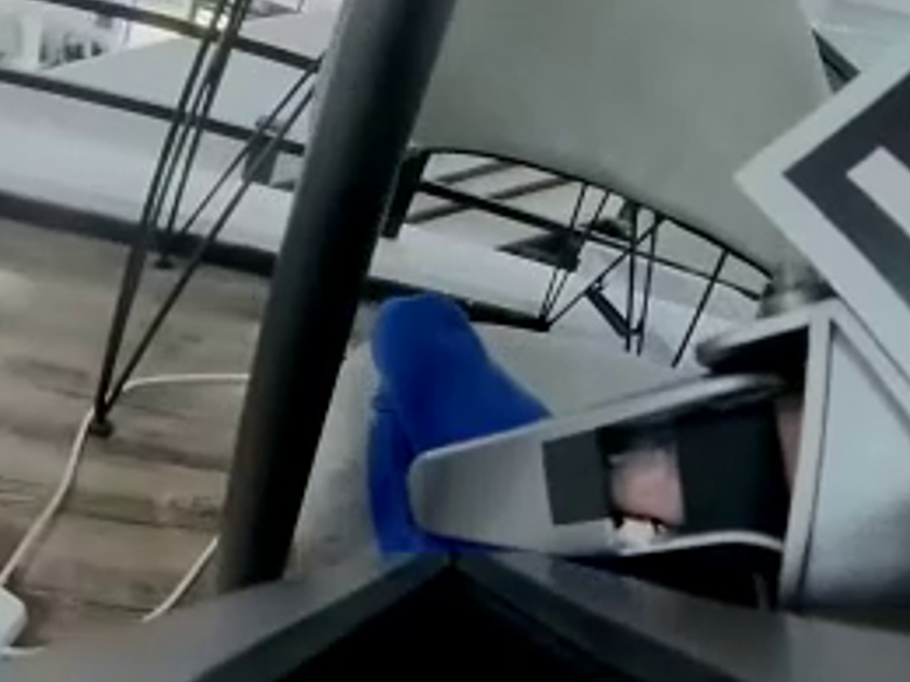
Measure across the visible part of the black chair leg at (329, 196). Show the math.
Real size ≈ 1.6 cm
Opposite edges: (298, 187), (381, 213)
Apparent size = √((381 − 298)² + (213 − 187)²) = 87 px
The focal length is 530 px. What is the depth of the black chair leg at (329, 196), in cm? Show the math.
Distance = focal length × real size / apparent size = 530 × 1.6 / 87 = 9.7 cm
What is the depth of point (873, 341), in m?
0.068
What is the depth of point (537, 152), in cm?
37.9
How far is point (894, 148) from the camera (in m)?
0.073
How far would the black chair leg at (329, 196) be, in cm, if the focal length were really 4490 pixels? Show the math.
Distance = focal length × real size / apparent size = 4490 × 1.6 / 87 = 82.6 cm
